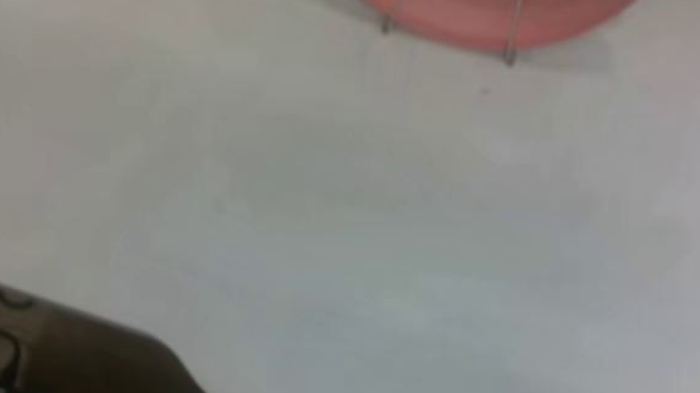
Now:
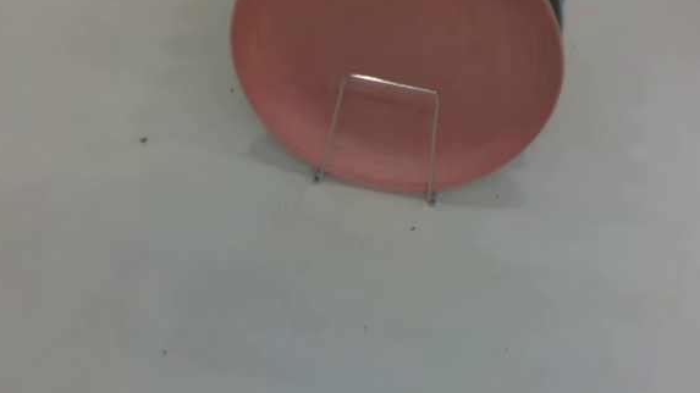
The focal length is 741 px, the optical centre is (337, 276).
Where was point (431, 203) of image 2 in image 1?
[509, 63]
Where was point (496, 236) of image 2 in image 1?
[577, 105]
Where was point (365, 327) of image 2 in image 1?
[425, 199]
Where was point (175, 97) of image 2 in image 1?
out of view
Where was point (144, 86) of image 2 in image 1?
out of view
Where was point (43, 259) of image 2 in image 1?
[99, 103]
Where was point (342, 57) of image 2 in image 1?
out of view
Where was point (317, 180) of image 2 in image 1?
[386, 30]
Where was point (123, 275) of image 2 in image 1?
[180, 125]
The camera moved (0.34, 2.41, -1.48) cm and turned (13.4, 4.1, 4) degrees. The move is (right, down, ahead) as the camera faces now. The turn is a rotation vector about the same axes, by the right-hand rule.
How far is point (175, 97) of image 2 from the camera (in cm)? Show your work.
In image 1: out of view, so can't triangulate
Depth ~ 56.9 cm
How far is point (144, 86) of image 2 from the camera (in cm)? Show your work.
In image 1: out of view, so can't triangulate
Depth ~ 57.2 cm
